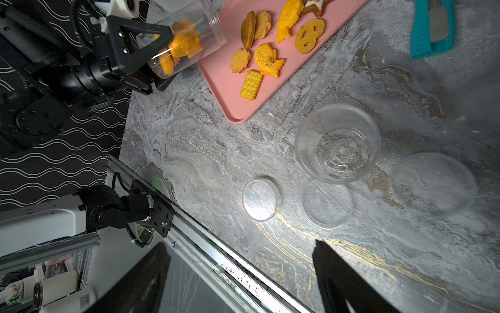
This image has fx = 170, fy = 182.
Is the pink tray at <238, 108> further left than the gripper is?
yep
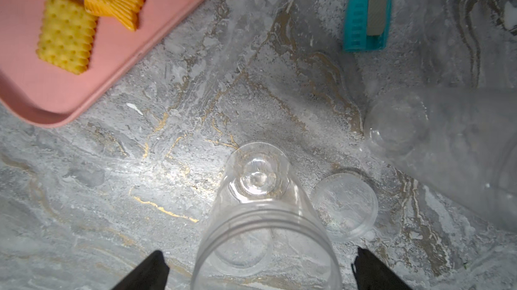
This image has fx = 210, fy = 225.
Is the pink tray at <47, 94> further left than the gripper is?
yep
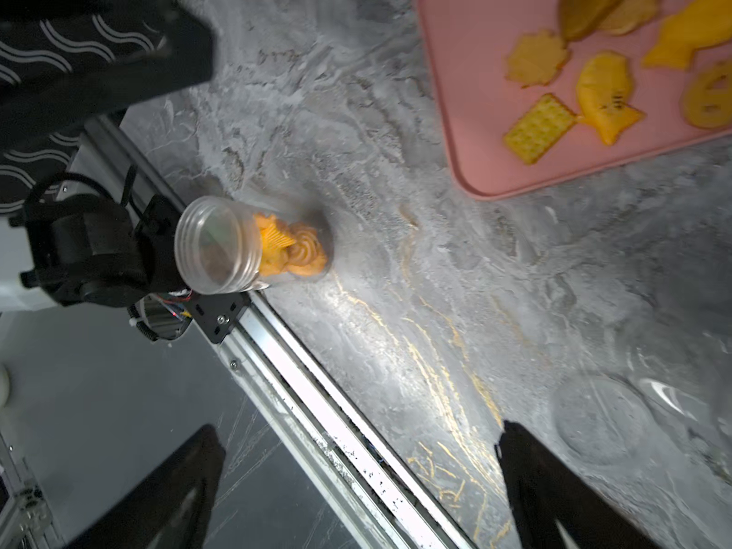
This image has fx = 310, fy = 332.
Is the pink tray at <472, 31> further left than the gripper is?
nope
